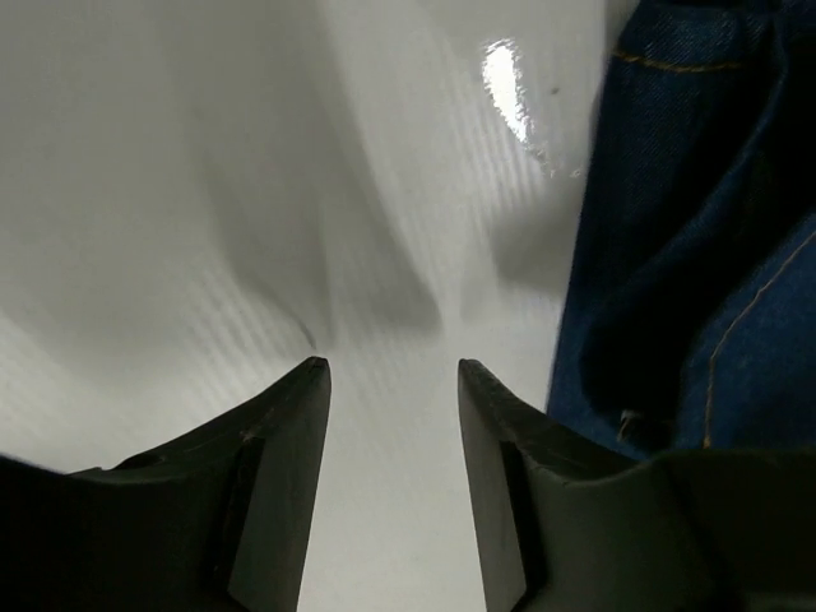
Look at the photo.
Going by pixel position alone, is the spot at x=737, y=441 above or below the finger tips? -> below
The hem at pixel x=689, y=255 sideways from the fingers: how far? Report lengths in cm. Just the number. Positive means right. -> 8.7
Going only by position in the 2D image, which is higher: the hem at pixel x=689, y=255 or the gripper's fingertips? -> the hem at pixel x=689, y=255
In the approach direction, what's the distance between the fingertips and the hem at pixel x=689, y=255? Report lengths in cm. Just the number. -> 2.2
